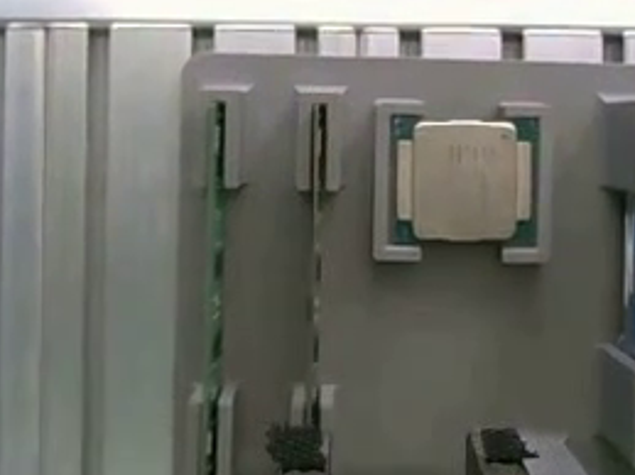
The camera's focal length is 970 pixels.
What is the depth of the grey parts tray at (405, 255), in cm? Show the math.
Actual size ≈ 16.5 cm
Edge pixels: (179, 315), (616, 326)
Apparent size = sqrt((616 - 179)^2 + (326 - 315)^2) = 437 px
Distance = focal length * actual size / apparent size = 970 * 16.5 / 437 = 36.6 cm
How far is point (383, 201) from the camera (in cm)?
35.3
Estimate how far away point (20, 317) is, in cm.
36.7
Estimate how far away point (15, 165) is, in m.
0.37
